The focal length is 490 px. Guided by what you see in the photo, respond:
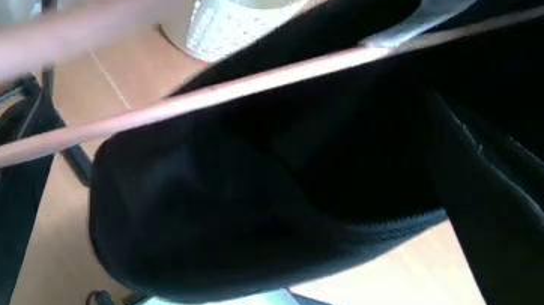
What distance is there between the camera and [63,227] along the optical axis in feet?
3.388

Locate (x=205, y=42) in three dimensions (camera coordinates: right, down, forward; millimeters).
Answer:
(-173, -279, 1218)

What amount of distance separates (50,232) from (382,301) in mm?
842

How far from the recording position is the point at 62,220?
1035 millimetres

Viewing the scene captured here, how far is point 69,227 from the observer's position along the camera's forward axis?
3.404ft

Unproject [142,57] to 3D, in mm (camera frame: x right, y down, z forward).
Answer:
(-351, -254, 1268)

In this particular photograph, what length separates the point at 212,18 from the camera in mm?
1096

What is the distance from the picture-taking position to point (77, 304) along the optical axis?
39.31 inches

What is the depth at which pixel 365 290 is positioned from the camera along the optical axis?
4.311 ft

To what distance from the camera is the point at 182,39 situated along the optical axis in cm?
125.4

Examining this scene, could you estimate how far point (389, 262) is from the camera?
4.486 ft

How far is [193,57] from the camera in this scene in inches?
52.15

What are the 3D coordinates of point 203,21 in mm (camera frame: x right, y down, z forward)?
(-163, -308, 1126)
